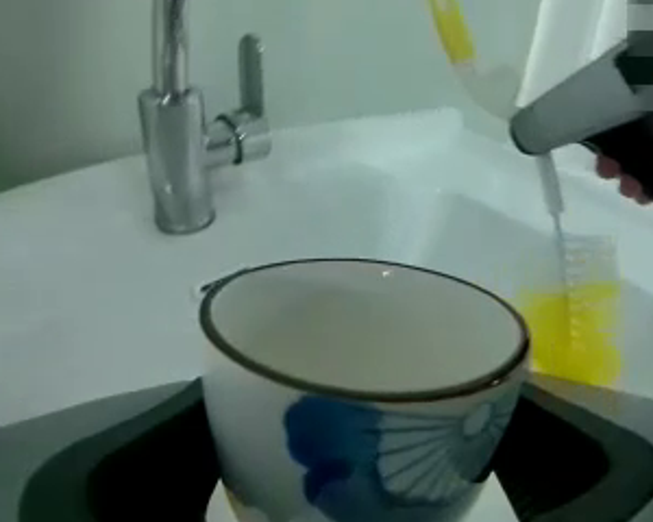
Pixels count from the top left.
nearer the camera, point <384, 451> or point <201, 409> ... Point <384, 451>
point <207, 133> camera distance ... 9.3 inches
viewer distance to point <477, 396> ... 2.8 inches
